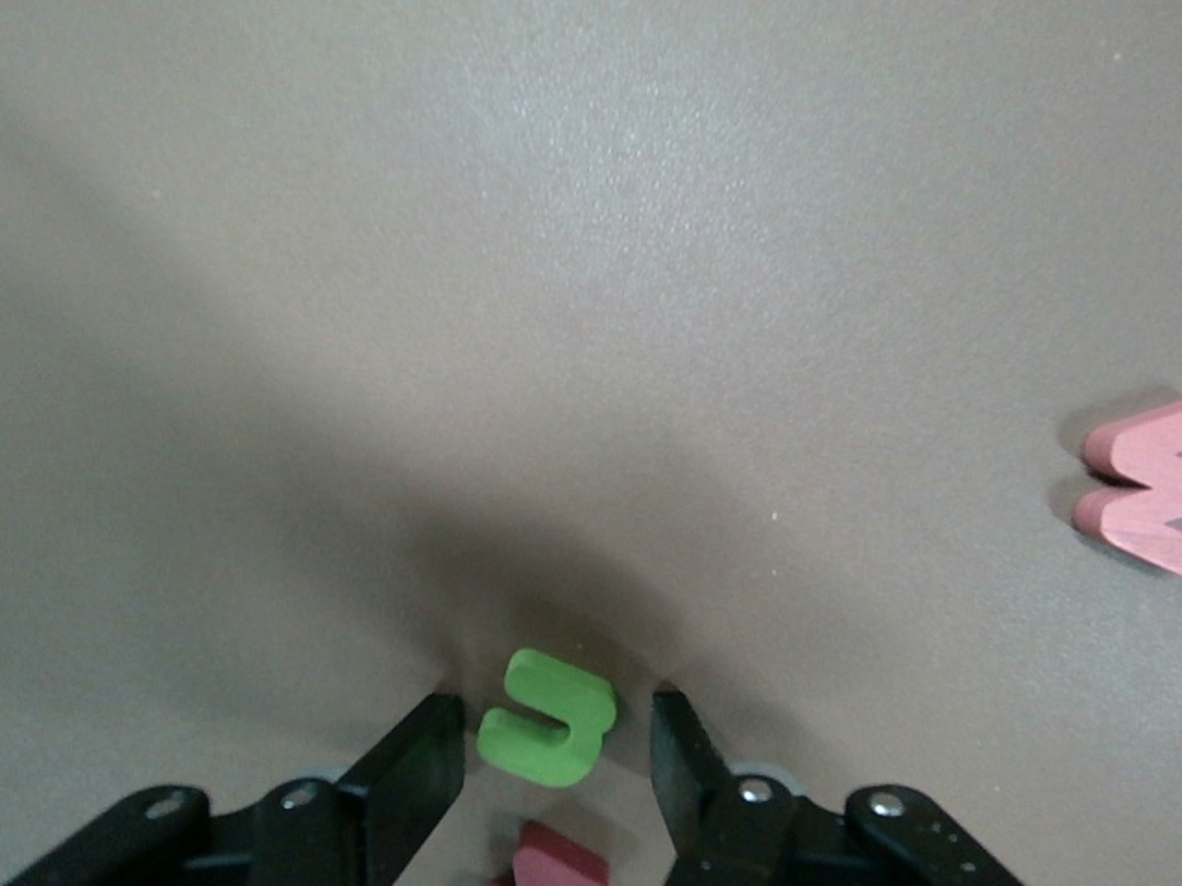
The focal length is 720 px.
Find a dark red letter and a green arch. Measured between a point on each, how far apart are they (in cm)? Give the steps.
Dark red letter: pixel (554, 859), depth ≈ 15.3 cm
Green arch: pixel (588, 706), depth ≈ 14.5 cm
Offset in the image plane ≈ 3.7 cm
Depth offset = 15.3 − 14.5 = 0.8 cm
Total distance = √(offset in the image plane² + depth offset²) = √(3.7² + 0.8²) = 3.8 cm
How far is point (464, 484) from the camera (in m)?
0.146
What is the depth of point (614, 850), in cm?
15.8
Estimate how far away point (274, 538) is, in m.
0.147
